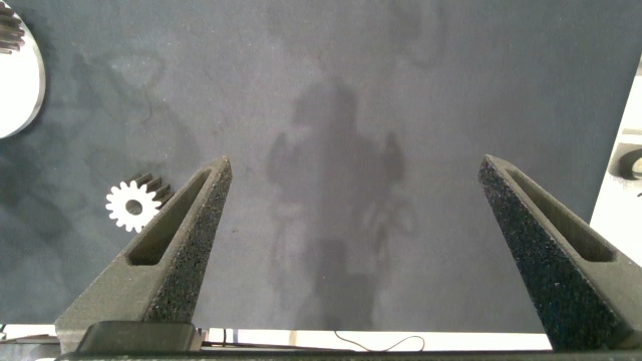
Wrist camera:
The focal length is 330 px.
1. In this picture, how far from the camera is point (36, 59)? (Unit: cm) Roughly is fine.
around 28 cm
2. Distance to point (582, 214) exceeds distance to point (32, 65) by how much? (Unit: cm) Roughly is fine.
around 6 cm
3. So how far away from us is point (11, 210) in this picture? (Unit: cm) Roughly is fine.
around 33 cm
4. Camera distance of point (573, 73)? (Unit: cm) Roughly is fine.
around 30 cm
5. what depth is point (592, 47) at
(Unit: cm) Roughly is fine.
around 30 cm
